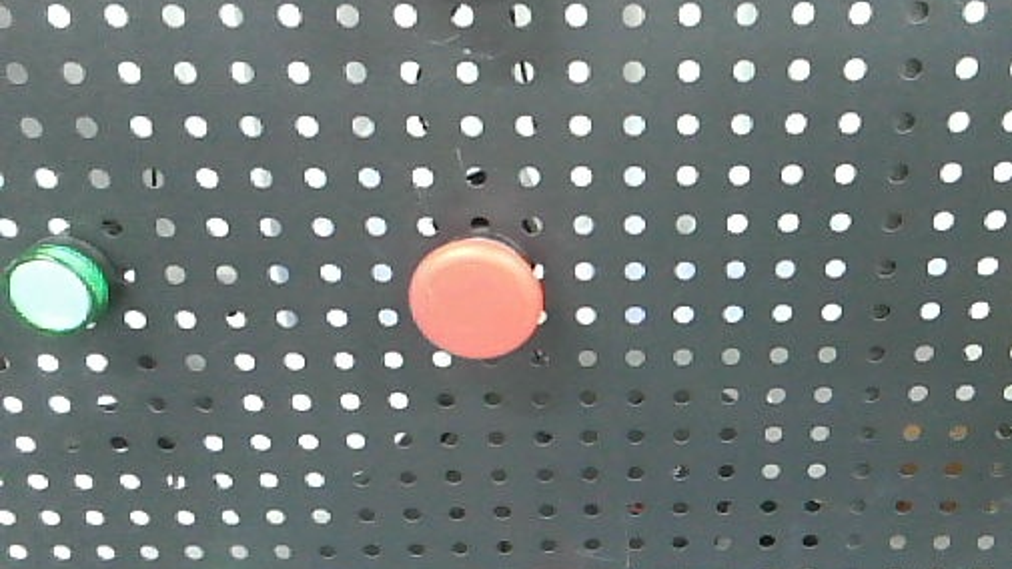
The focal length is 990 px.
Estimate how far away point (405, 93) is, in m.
0.282
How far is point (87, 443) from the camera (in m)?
0.336
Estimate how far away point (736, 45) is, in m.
0.278
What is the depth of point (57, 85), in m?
0.280
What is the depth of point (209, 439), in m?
0.336
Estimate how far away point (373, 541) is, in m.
0.354
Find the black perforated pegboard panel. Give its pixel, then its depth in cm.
(834, 165), 29.4 cm
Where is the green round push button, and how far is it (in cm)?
(51, 287), 29.4 cm
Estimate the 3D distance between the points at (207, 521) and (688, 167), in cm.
21.4
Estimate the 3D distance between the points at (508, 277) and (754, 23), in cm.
10.0
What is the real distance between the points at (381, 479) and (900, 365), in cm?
18.1
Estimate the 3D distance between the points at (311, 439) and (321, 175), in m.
0.095
